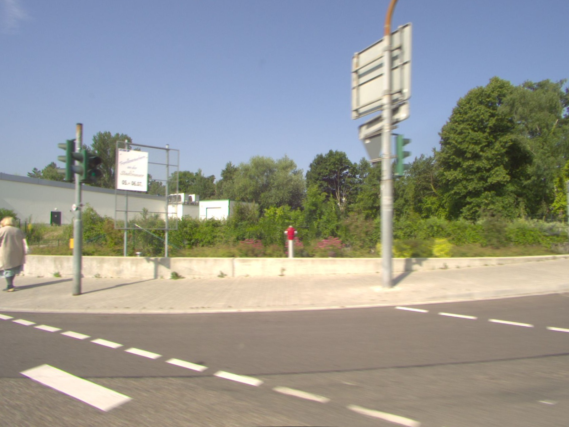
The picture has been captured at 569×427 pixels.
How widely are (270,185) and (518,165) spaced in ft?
133

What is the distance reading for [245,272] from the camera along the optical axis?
29.6 ft

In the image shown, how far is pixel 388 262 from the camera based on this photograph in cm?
706

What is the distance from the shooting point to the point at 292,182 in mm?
62382

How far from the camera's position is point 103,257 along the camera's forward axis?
9492 millimetres

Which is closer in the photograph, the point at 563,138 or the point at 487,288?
the point at 487,288

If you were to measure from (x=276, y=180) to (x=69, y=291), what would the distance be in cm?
5650

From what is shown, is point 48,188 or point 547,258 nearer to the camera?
point 547,258

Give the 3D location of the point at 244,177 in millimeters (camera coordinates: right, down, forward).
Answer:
(-7576, -6546, 66774)

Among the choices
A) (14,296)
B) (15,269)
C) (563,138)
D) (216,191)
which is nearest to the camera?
(14,296)

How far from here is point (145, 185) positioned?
11.2 metres

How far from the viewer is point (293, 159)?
68650 millimetres

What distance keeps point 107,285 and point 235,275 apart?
2.98 metres

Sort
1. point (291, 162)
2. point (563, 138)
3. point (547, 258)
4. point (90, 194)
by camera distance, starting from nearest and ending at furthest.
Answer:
1. point (547, 258)
2. point (563, 138)
3. point (90, 194)
4. point (291, 162)

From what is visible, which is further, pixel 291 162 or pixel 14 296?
pixel 291 162

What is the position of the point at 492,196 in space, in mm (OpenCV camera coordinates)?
(22747, -1755, 37753)

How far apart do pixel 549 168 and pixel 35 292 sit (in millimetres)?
40987

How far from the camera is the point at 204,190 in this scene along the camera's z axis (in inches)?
3137

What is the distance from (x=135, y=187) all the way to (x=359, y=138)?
7.00m

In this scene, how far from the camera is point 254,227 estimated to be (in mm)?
24790

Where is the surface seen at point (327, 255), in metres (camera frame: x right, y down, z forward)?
(1.23, 1.16, 9.91)

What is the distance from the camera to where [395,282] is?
773 cm

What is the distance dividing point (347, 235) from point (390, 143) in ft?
56.7
